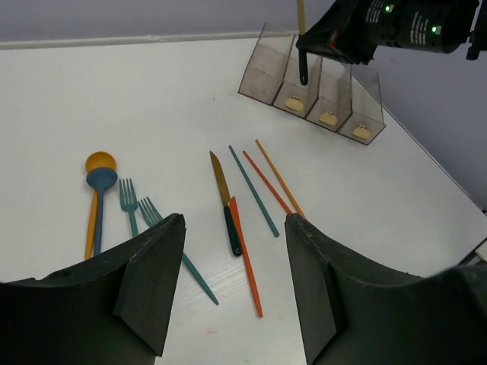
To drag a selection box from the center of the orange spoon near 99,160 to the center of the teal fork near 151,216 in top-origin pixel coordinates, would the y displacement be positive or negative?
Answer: positive
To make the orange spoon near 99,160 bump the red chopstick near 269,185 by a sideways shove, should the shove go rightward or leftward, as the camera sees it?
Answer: rightward
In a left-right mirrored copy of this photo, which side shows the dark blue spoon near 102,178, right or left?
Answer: right
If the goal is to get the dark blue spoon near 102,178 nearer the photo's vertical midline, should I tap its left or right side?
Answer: left
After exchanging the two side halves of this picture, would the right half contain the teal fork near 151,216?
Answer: yes
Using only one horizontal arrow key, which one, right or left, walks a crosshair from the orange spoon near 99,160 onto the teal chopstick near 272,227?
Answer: right
